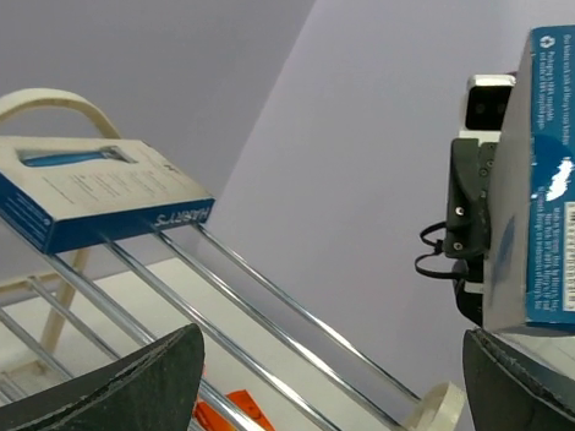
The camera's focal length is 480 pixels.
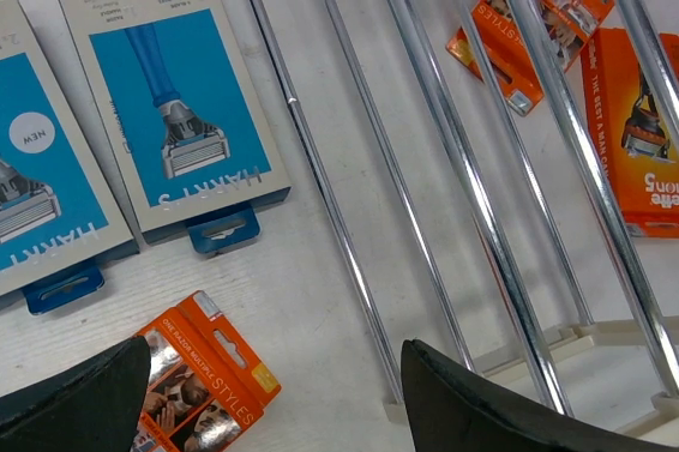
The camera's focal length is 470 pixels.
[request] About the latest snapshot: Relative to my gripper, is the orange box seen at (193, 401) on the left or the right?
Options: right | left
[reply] left
